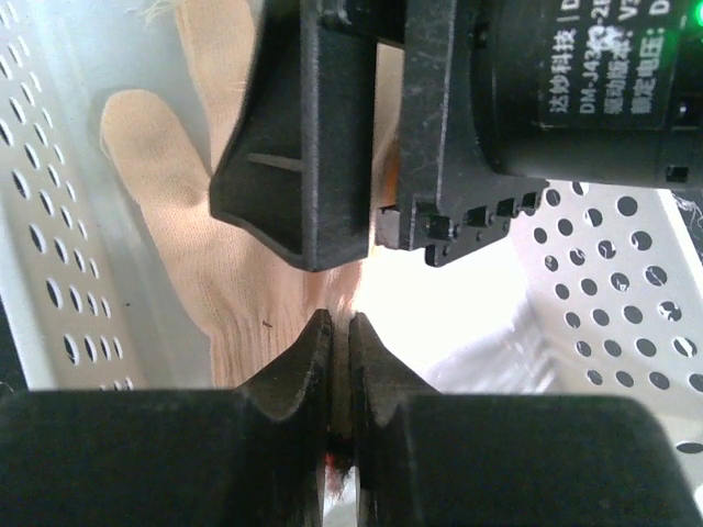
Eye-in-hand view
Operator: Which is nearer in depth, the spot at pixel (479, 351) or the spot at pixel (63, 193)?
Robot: It looks like the spot at pixel (63, 193) is nearer.
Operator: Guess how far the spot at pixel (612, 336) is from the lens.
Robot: 195 mm, roughly.
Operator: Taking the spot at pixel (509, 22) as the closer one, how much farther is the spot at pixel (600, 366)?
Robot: The spot at pixel (600, 366) is 126 mm farther back.
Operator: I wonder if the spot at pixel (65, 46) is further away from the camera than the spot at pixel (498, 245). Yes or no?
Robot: No
